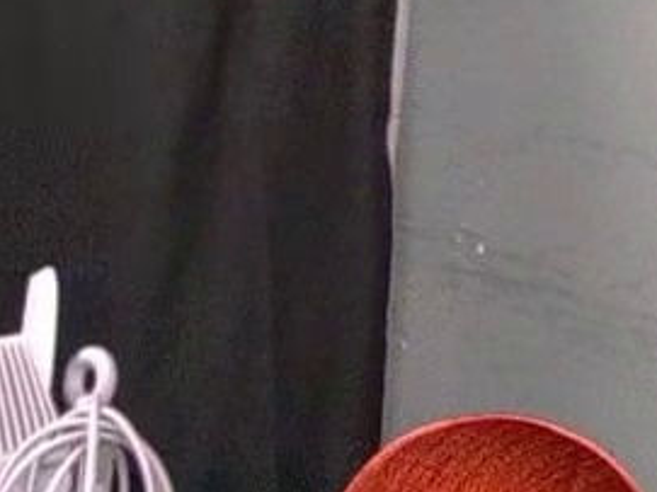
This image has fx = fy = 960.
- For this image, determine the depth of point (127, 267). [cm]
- I'd say 88.1 cm.
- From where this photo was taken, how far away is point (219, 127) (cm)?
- The depth is 88.1 cm.
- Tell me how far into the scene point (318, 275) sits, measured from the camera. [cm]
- Its depth is about 92.4 cm.
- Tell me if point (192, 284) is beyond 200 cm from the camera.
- no
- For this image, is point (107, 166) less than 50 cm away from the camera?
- no
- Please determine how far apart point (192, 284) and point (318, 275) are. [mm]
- I get 118 mm.
